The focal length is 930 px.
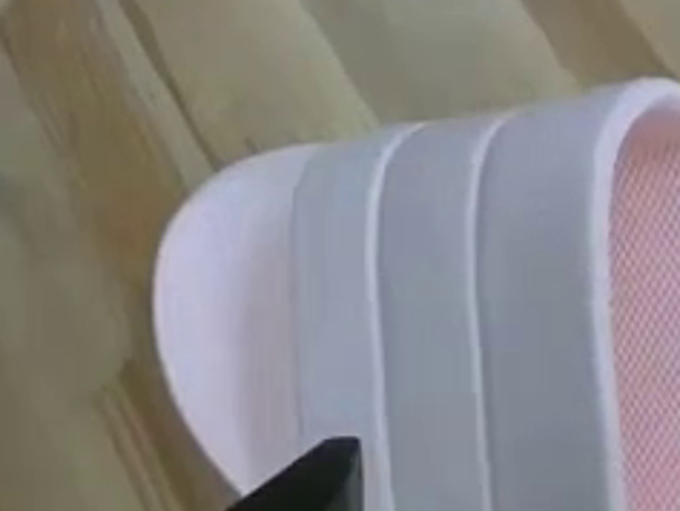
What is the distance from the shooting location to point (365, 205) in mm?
173

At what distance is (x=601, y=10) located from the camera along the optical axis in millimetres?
207

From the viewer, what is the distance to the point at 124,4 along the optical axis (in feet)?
0.918

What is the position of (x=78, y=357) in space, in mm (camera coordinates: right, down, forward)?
(-76, 30, 282)

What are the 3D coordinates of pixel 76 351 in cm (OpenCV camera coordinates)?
(-7.6, 2.9, 28.3)

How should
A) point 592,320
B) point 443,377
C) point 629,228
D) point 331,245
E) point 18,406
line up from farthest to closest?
point 18,406 > point 629,228 > point 331,245 > point 443,377 > point 592,320

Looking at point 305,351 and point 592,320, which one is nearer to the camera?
point 592,320

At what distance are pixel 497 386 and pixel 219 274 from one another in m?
0.082

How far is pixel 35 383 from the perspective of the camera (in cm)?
29.1

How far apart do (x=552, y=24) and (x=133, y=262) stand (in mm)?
135

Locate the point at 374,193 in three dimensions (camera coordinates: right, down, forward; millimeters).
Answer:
(7, -11, 172)

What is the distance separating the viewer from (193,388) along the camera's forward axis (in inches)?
8.47

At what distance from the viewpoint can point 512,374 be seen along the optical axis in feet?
0.490

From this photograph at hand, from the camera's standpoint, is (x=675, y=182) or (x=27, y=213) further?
(x=27, y=213)

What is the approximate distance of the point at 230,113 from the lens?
0.258 meters

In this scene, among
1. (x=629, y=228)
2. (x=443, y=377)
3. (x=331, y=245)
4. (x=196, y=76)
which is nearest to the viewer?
(x=443, y=377)

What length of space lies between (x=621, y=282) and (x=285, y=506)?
5.38 inches

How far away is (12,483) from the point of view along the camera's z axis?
0.294m

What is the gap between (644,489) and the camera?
195 millimetres

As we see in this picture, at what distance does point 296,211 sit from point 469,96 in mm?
59

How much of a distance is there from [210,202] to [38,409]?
0.366ft

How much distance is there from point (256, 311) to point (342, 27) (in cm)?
8.0

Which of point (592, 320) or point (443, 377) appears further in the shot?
point (443, 377)
